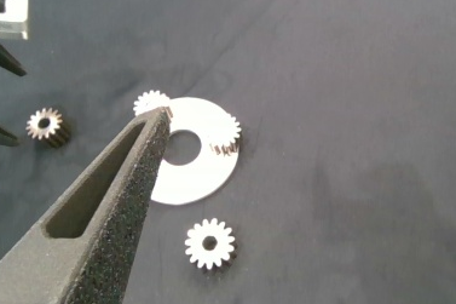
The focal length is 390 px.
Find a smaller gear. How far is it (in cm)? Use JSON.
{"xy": [211, 245], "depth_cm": 42.8}
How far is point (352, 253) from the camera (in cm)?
42.4
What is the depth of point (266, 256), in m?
0.423
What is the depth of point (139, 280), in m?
0.413
